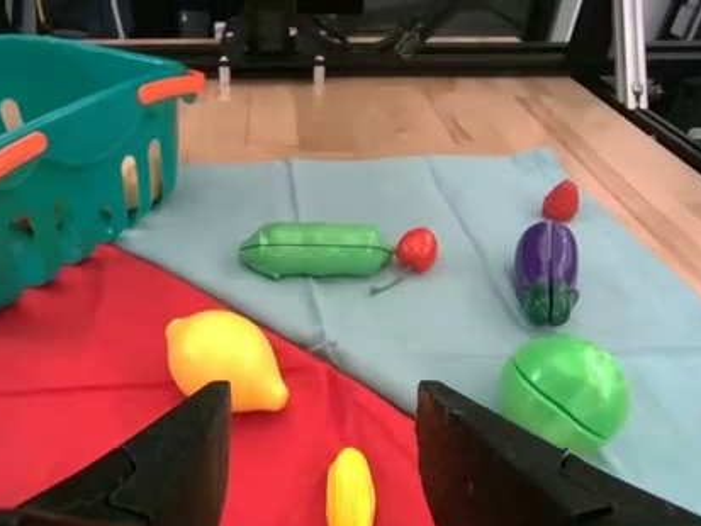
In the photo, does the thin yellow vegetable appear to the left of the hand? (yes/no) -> No.
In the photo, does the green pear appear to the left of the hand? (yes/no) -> No.
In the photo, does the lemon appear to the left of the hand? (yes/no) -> Yes.
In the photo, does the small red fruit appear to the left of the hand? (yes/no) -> No.
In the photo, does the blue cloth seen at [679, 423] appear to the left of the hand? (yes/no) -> No.
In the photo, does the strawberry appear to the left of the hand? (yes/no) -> No.
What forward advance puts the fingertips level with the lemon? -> 11.4 centimeters.
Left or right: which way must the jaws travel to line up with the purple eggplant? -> Right.
